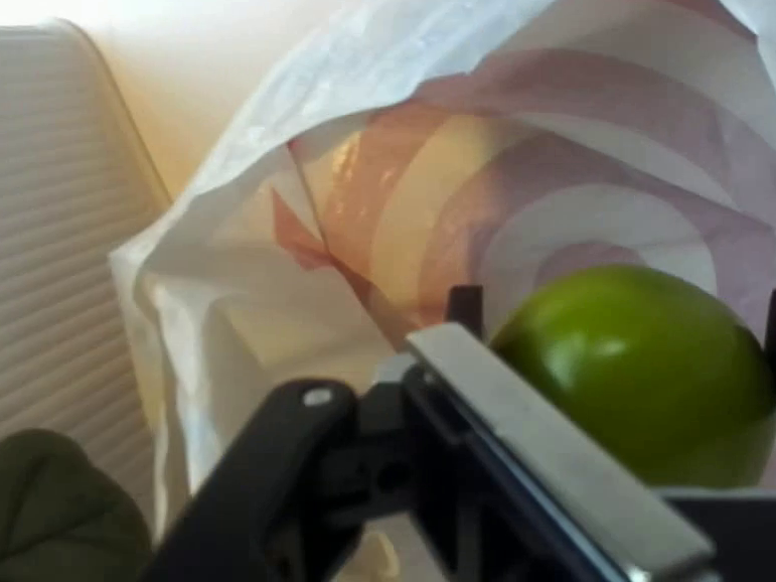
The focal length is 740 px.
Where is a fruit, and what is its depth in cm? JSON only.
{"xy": [646, 382], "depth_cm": 13.1}
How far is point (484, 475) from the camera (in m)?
0.096
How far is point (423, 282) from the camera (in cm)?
28.3
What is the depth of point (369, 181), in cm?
27.8
